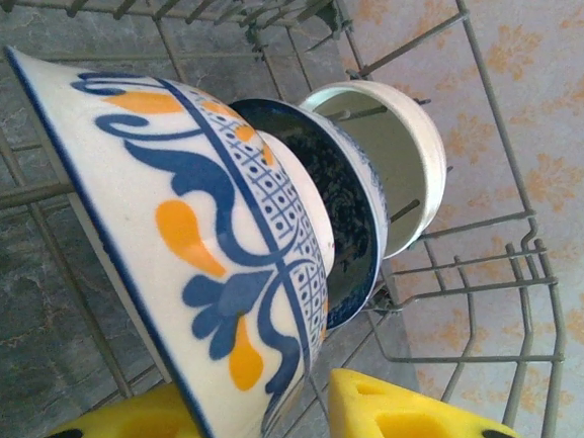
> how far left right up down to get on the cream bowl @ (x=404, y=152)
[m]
Right 0.068m; up 0.020m
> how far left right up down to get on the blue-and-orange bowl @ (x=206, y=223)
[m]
Left 0.012m; up 0.047m
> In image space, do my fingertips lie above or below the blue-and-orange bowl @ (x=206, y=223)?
Below
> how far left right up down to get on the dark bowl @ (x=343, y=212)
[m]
Right 0.024m; up 0.013m
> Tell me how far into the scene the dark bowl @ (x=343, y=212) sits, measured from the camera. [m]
0.157m
